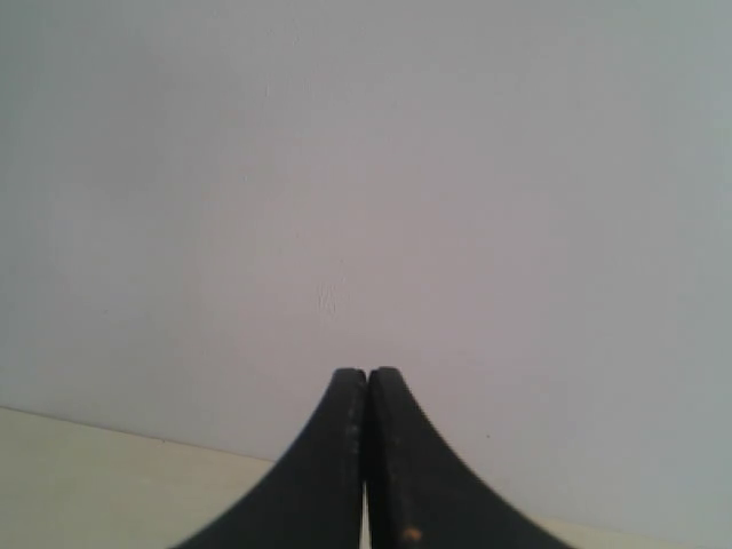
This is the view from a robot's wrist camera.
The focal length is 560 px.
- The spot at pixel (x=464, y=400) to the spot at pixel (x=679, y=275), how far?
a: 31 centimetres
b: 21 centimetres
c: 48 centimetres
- b
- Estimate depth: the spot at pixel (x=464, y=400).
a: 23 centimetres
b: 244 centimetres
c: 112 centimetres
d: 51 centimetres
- d
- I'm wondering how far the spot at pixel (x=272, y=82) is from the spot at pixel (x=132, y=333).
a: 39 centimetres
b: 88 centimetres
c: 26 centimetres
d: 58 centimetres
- c
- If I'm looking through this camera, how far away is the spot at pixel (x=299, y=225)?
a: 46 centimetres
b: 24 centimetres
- a
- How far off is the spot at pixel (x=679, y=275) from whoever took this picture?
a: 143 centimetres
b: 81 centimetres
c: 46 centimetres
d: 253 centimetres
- c
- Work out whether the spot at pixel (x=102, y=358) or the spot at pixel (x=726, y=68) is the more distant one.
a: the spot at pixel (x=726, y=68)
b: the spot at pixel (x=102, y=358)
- b
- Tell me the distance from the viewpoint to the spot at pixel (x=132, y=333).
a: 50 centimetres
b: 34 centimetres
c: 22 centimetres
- a
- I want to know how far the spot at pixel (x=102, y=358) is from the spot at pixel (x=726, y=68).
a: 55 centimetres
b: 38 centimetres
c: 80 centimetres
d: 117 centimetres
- a
